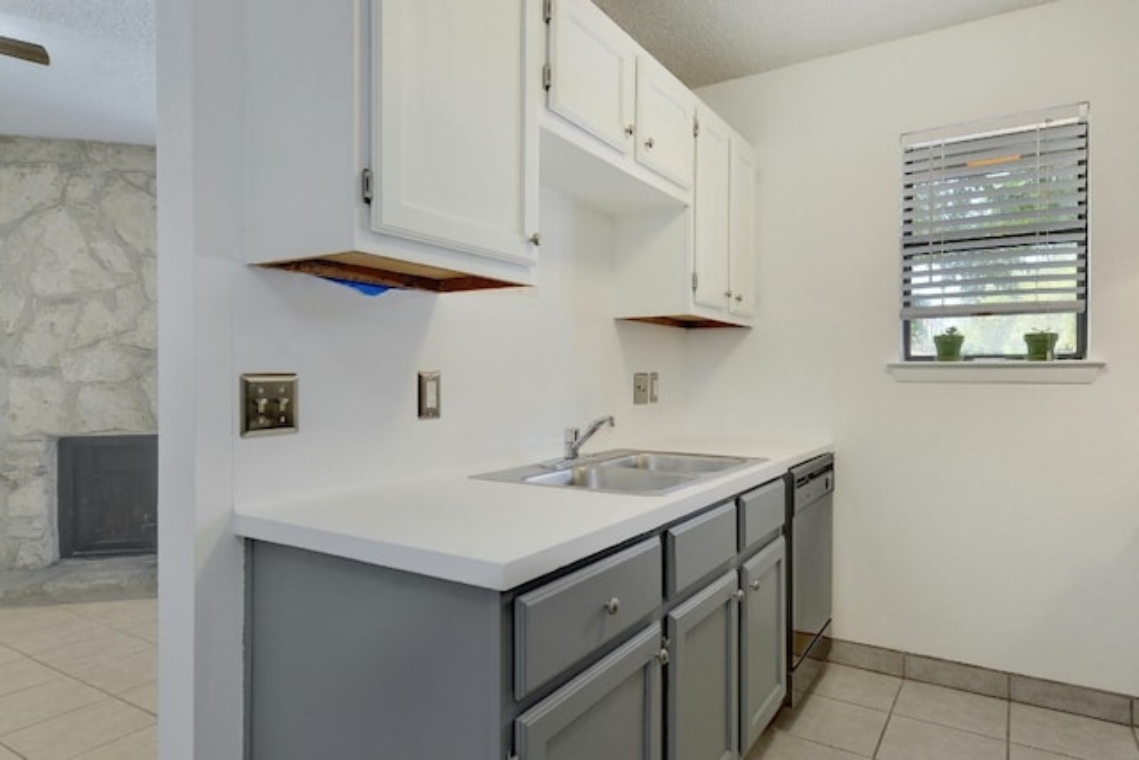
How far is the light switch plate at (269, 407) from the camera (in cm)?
141.3
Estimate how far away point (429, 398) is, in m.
1.814
